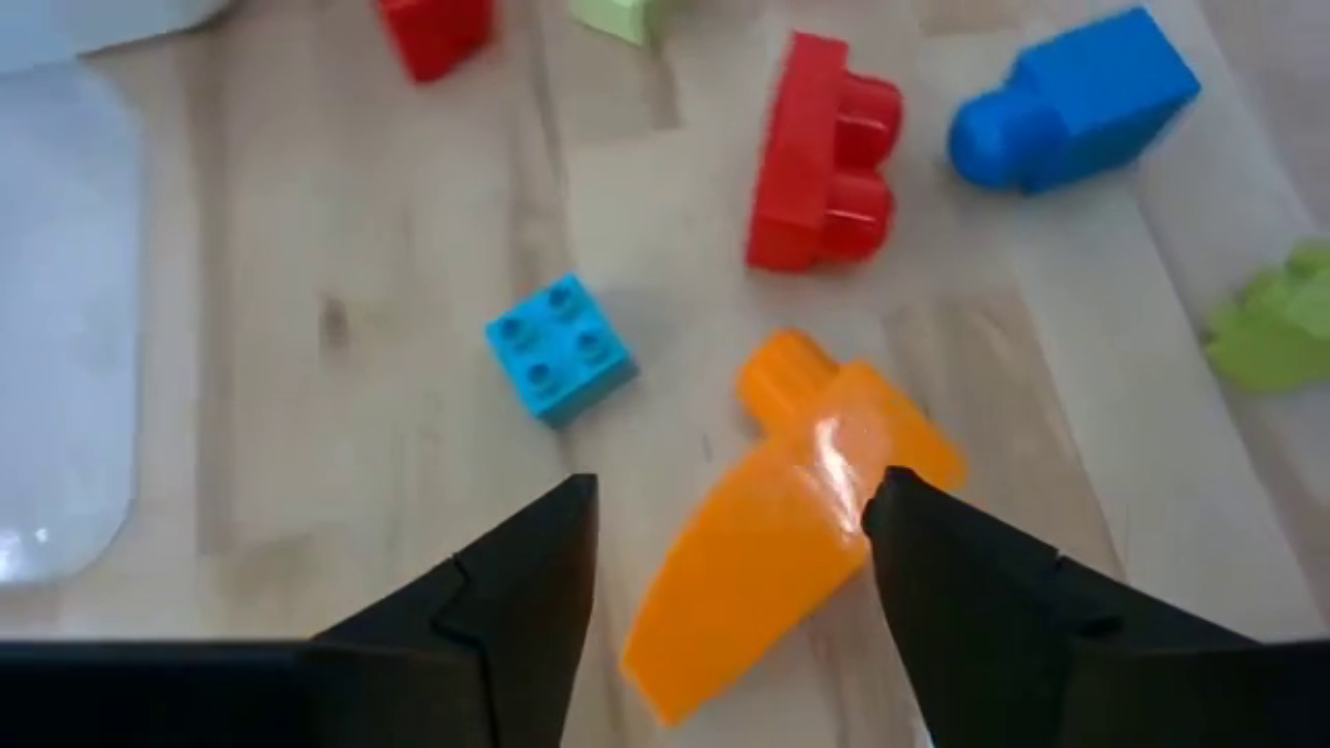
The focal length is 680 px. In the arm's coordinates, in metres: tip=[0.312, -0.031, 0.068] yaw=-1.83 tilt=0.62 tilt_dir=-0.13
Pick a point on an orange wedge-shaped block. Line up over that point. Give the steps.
Orange wedge-shaped block: at (801, 510)
Going straight down, the gripper lands at: (735, 520)
Error right in the image ≈ 0.016 m
Error up in the image ≈ 0.002 m
Image right, in the arm's axes = (cos(yaw), sin(yaw)) = (cos(-1.83), sin(-1.83)) = (-0.256, -0.967)
Image up, in the arm's axes = (-sin(yaw), cos(yaw)) = (0.967, -0.256)
Move = error right × image right + error up × image up = 0.016 × (-0.256, -0.967) + 0.002 × (0.967, -0.256) = (-0.002, -0.016) m
Goal = tip + move = (0.312, -0.031) + (-0.002, -0.016) = (0.310, -0.047) m
Distance to move = √((-0.002)² + (-0.016)²) = 0.016 m
Lined up before moving (within 0.02 m)? 0.016 < 0.02, so yes
